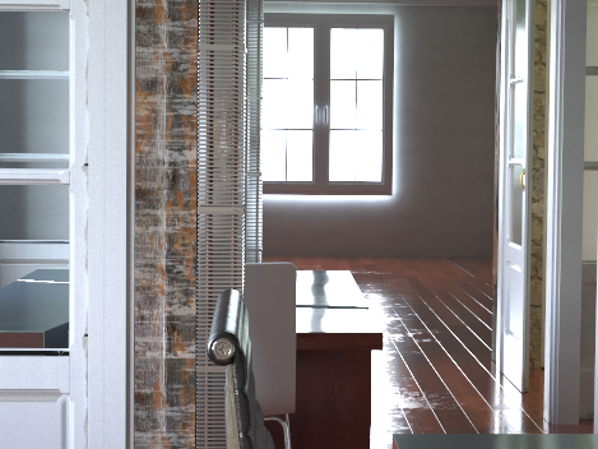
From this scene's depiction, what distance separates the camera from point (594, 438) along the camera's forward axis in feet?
6.62

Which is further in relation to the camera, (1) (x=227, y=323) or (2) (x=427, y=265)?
(2) (x=427, y=265)

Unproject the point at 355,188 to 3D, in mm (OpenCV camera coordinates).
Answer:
(617, -401, 12384)

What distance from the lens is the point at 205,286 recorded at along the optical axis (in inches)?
110

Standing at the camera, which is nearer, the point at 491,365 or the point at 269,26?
the point at 491,365

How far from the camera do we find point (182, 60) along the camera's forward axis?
2.78 m

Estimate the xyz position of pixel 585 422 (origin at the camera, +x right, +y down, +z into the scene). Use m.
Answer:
(1.30, 0.90, 5.13)

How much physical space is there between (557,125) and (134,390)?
2.79 metres

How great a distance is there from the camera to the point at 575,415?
200 inches

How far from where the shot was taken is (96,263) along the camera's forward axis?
2.82 m

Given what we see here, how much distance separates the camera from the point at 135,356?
283 cm

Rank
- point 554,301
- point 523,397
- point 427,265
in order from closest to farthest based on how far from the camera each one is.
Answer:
point 554,301, point 523,397, point 427,265

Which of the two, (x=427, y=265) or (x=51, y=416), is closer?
(x=51, y=416)

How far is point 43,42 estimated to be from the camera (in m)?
2.81

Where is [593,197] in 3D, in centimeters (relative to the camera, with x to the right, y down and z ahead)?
(134, -13, 513)

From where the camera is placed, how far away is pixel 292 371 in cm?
328

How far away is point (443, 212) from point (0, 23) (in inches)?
395

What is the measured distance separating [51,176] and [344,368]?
5.14 feet

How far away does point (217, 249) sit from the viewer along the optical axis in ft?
9.30

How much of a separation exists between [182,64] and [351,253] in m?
9.86

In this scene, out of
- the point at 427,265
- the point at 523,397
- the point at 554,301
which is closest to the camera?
the point at 554,301

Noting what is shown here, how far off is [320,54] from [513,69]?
640 cm

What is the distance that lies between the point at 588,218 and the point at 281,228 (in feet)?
24.8
